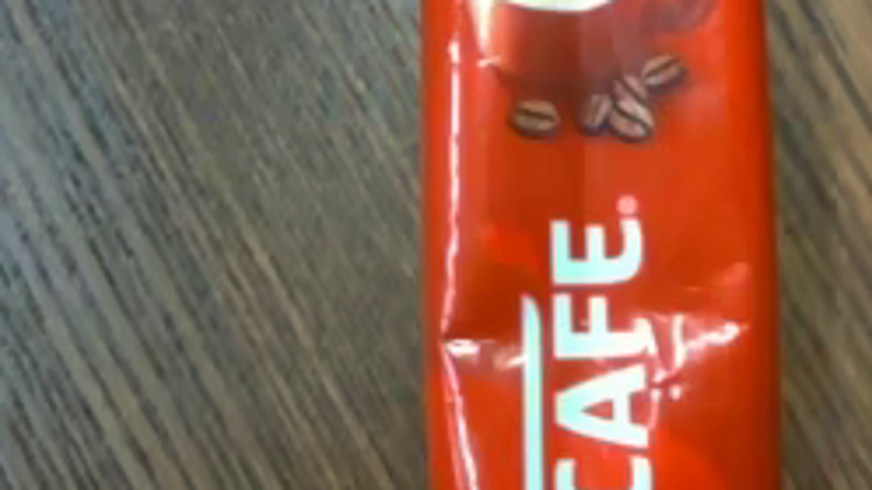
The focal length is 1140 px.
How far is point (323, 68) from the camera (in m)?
0.105
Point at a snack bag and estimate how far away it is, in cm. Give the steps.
Position in the image: (600, 215)
Opposite edges: (429, 196), (772, 186)
Span in pixels = √((772 − 429)² + (196 − 186)²) = 343 px
True span ≈ 2.9 cm
Depth = focal length × true span ÷ span in pixels = 1140 × 2.9 ÷ 343 = 9.6 cm
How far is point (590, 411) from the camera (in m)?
0.092
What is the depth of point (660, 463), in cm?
9.1
